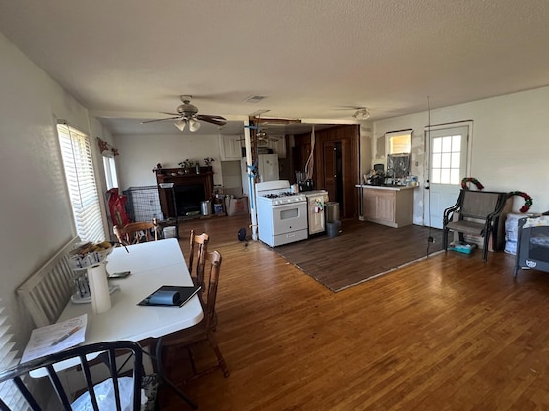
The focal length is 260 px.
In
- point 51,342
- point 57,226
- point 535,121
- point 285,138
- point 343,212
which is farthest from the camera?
point 285,138

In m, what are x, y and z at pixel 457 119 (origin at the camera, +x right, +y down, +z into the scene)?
(3.16, -1.49, 4.15)

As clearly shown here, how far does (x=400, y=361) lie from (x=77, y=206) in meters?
3.16

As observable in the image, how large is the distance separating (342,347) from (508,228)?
3.32 meters

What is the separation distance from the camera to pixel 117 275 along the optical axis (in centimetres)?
194

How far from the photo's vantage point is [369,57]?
2.03 meters

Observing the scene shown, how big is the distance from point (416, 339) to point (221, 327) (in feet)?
5.56

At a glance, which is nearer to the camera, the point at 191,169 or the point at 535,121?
the point at 535,121

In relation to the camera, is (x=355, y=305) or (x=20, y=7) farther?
(x=355, y=305)

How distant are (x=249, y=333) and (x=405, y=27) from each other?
2.63 m

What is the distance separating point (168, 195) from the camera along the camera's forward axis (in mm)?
7122

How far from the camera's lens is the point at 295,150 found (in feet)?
26.3

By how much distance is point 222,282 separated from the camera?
132 inches

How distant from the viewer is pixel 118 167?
668 cm

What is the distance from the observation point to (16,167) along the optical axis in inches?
61.9

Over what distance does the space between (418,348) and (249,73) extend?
276cm

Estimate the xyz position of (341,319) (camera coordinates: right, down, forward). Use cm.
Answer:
(64, 106, 241)

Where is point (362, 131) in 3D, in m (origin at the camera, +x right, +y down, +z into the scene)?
(2.03, -1.70, 5.67)

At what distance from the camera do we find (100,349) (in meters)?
0.97

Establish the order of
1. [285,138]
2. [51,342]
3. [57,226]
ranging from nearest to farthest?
[51,342] < [57,226] < [285,138]

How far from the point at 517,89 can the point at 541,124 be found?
0.58m

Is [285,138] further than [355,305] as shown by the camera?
Yes

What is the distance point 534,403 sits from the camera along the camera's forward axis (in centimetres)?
148
